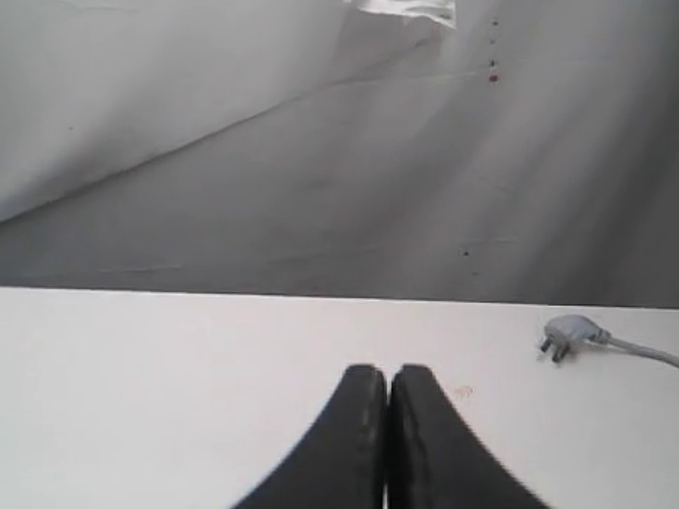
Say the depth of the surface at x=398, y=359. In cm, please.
Its depth is about 65.8 centimetres.
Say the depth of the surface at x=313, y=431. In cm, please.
Its depth is about 9.3 centimetres.
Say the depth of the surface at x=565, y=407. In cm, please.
Its depth is about 60.2 centimetres.
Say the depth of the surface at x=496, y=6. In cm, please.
Its depth is about 86.5 centimetres.
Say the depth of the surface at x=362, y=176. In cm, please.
Its depth is about 98.8 centimetres.
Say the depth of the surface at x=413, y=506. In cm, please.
Its depth is about 7.8 centimetres.
